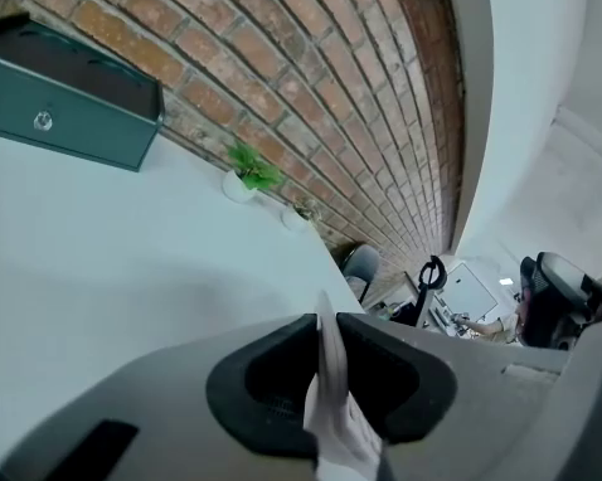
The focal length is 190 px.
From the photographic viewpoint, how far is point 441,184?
83.0 cm

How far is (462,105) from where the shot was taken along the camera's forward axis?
447 millimetres

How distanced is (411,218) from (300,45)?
1.01m

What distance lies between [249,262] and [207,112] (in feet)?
0.93

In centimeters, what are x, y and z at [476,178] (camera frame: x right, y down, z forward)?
(86.5, -29.1, 67.4)

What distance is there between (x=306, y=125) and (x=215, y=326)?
40.9cm

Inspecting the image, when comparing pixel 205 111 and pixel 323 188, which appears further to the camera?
pixel 323 188

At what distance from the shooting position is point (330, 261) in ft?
1.62

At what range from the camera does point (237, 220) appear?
1.022 ft

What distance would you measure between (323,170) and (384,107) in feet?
0.80

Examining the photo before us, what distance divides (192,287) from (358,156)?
1.683 ft

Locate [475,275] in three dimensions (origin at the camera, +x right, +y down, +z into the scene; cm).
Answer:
(352.9, 83.3, 297.7)

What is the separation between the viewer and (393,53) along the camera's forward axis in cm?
28.3

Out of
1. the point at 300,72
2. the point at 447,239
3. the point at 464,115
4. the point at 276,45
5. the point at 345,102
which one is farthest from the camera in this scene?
the point at 447,239

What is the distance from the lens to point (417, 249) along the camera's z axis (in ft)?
5.05

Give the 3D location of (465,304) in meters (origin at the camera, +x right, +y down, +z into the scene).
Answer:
(3.256, 1.411, 2.985)

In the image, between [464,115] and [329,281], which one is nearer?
[329,281]

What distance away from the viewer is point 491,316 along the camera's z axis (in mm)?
2622

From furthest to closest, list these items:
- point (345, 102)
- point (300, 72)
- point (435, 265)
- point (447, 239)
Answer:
1. point (447, 239)
2. point (435, 265)
3. point (345, 102)
4. point (300, 72)

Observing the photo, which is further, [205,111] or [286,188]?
[286,188]

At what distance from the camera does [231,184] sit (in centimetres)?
31.4

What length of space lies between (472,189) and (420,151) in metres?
0.55

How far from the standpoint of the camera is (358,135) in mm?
445
